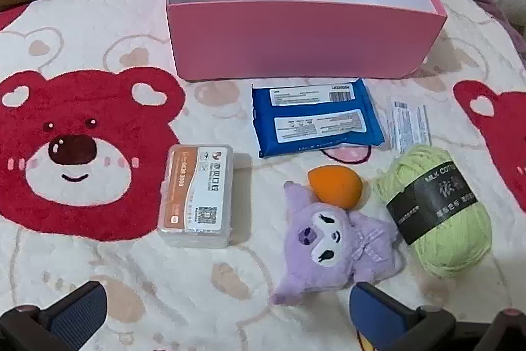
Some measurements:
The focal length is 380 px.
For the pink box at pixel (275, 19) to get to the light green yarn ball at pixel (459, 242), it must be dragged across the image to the right.
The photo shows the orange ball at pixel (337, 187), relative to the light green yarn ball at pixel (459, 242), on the left.
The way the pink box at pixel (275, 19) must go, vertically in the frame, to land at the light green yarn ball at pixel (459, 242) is down.
